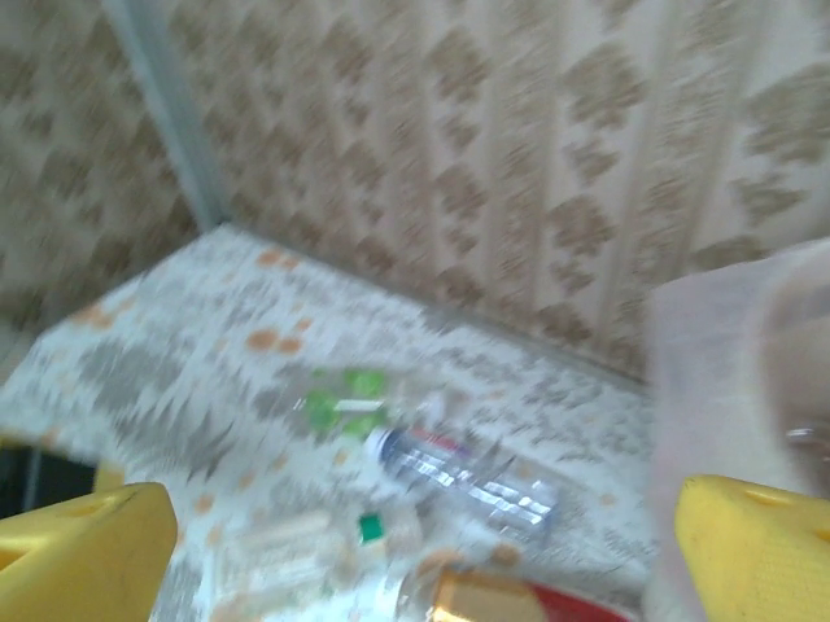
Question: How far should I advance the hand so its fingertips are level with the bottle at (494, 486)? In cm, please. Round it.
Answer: About 27 centimetres.

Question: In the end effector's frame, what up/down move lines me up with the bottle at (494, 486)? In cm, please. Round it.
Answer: 26 centimetres down.

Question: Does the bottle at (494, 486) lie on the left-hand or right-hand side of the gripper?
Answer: Right!

